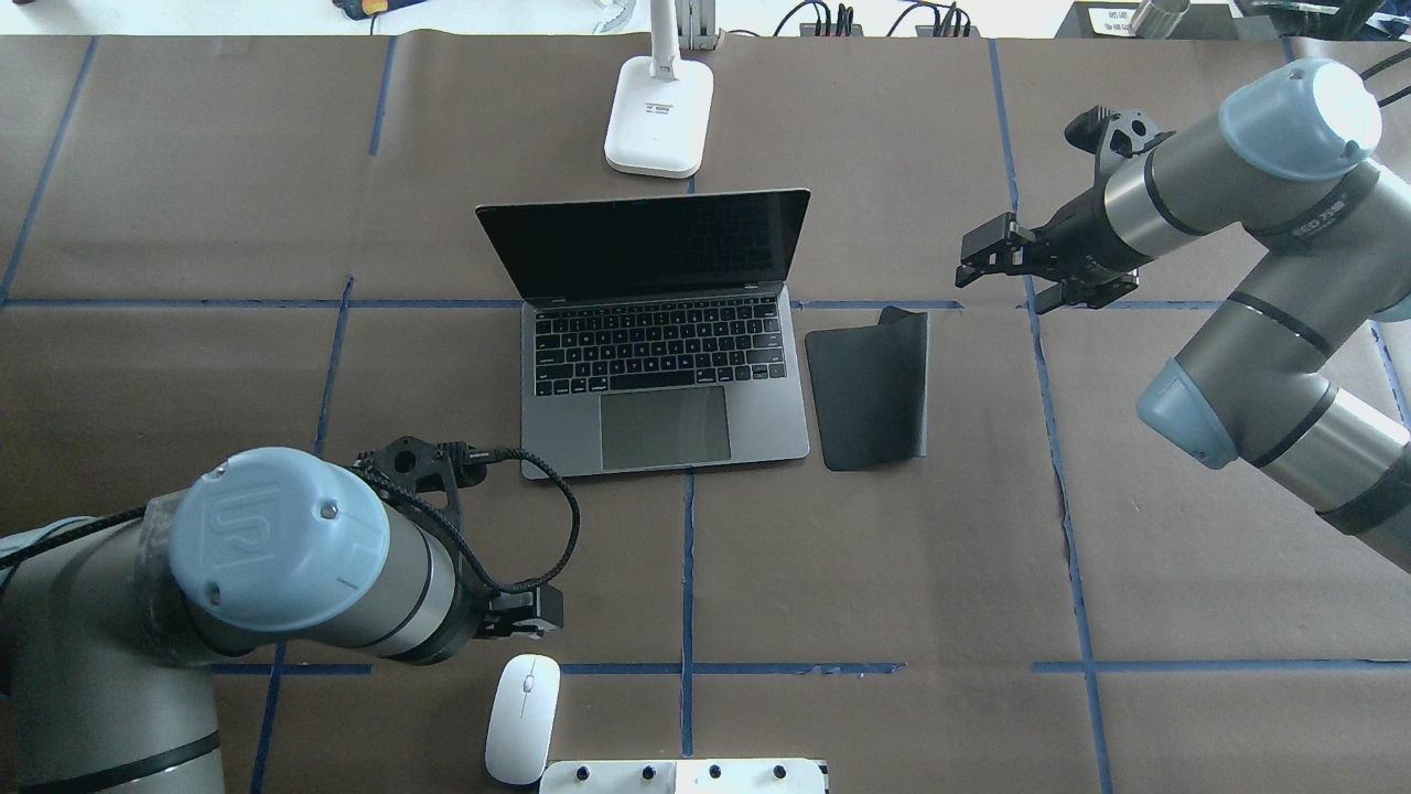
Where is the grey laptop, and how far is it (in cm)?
(686, 307), 88.9 cm
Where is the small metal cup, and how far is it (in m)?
(1158, 19), 1.077 m
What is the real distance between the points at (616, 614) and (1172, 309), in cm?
72.0
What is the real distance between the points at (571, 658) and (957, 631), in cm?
38.4
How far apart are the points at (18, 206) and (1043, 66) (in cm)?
130.1
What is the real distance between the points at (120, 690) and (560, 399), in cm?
53.9
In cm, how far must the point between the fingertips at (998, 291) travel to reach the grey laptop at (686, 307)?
33.7
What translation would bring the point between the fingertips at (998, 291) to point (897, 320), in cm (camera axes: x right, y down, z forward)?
-6.7, 1.5, 12.9
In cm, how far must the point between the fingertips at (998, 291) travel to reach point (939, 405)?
15.2
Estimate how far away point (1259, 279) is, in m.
0.532
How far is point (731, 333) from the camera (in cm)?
87.1
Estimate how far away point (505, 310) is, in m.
0.893
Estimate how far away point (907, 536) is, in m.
0.804
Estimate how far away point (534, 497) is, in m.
0.819
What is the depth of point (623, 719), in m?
0.739
